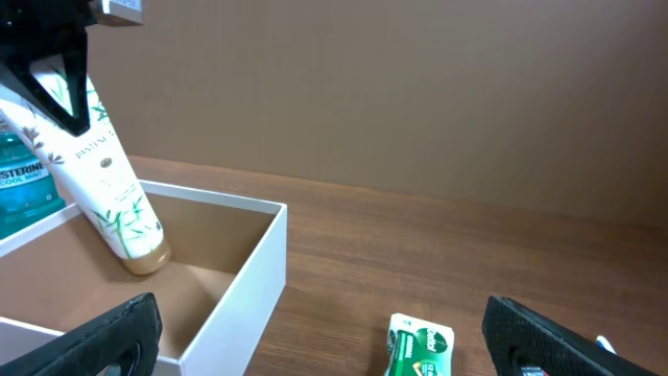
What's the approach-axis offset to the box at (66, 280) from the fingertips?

Still 6.6 inches.

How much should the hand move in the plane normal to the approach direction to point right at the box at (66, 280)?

It's 9.5 inches left and 5.2 inches down in the gripper's frame.

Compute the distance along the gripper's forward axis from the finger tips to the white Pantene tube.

About 7.2 inches along the axis.

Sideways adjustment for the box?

That's 9.5 inches left.

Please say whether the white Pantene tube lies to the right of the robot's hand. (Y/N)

N

